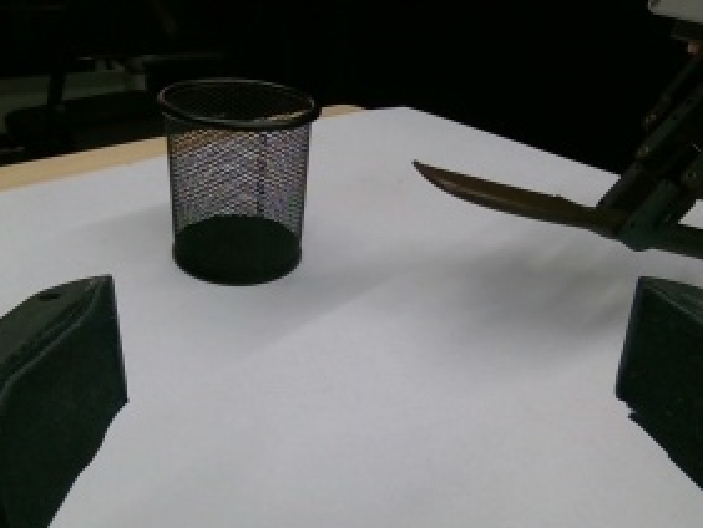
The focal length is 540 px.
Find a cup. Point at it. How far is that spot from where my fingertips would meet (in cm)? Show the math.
Where the fingertips would meet: pixel (384, 308), depth ~ 11.2 cm
Cup: pixel (233, 227), depth ~ 30.4 cm
Forward = object depth - fingertip depth = 30.4 - 11.2 = 19.2 cm
Right of the fingertips ~ -6.8 cm
Down from the fingertips ~ -4.2 cm
Distance = sqrt(forward**2 + right**2 + down**2) = sqrt(19.2**2 + (-6.8)**2 + (-4.2)**2) = 20.8 cm
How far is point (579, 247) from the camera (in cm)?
41.5
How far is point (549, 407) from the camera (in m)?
0.265
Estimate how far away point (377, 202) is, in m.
0.444
